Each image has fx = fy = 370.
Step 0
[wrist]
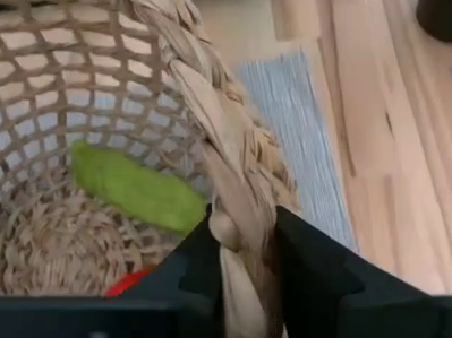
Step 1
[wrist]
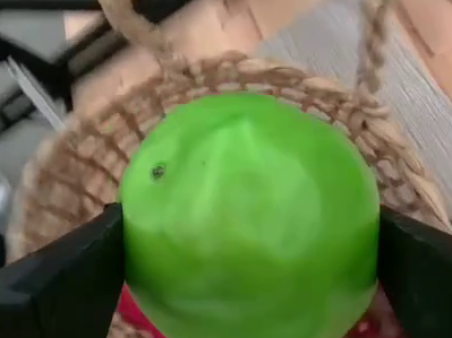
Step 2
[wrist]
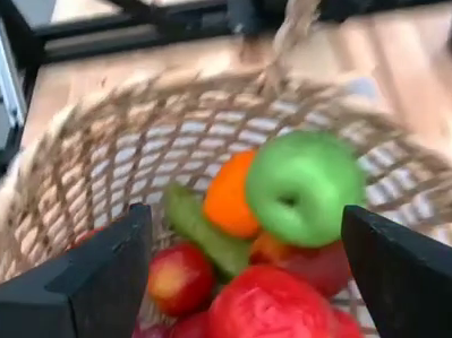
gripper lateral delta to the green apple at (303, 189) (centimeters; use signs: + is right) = +4
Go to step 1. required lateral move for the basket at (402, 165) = right
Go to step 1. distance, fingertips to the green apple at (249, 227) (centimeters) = 3
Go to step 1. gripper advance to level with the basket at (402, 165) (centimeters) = 7
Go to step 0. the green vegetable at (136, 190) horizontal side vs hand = left
